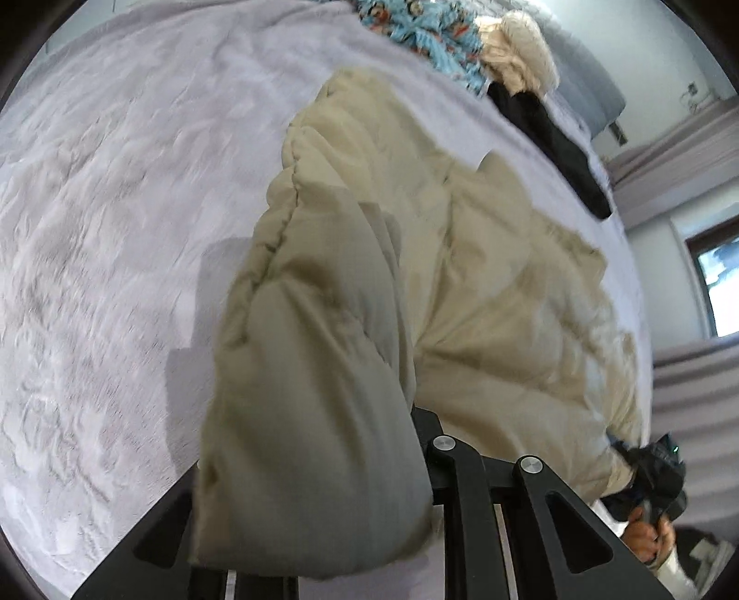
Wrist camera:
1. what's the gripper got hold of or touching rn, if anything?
It's in contact with a padded beige garment, which looks gripped between its jaws.
2. For this image, determine the depth of the black garment near (554, 138).
51.7 cm
3. Camera-to-spot at pixel (469, 458) range?
6.6 cm
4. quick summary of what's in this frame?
A wrist or gripper camera looks down at a beige padded garment over a pale quilted bedspread, with other fabrics at the far end, a hand and a second dark device at the right, and curtains and a window behind.
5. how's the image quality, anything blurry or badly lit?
The lighting is bright enough to see clearly, but the picture is a bit soft and the corners are dark.
6. Need the farther of the beige puffer jacket near (485, 276) and the spot at pixel (221, 247) from the camera.
the beige puffer jacket near (485, 276)
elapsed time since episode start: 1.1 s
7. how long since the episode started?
It's been 1.1 s since the episode started.
